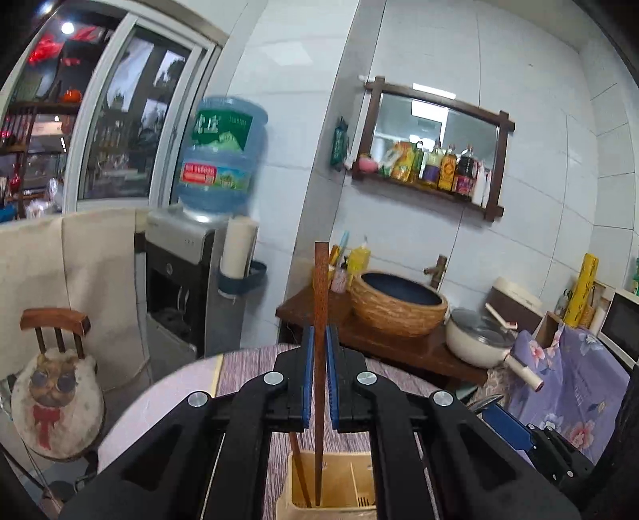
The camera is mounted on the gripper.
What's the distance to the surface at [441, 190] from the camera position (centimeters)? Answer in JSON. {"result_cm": 92.0}
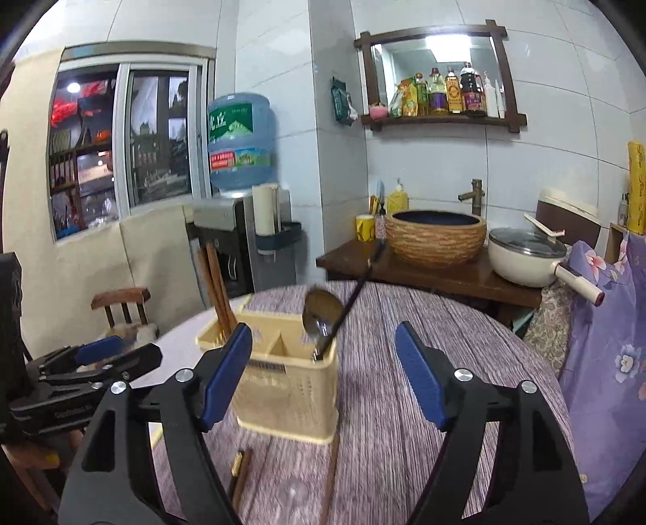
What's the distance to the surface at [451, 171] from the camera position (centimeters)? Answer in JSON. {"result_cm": 93.7}
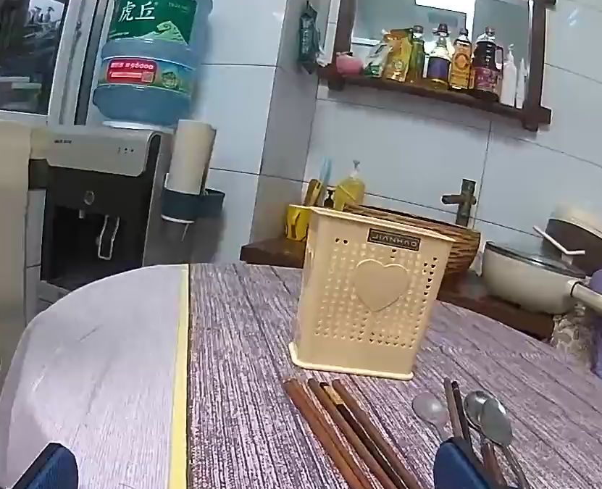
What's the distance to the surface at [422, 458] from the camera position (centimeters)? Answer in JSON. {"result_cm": 29.8}
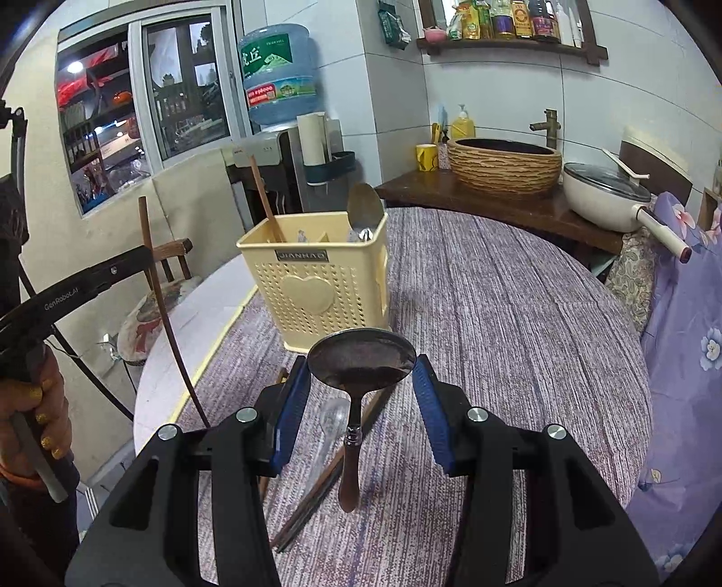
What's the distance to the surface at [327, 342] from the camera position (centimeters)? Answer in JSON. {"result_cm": 11.6}
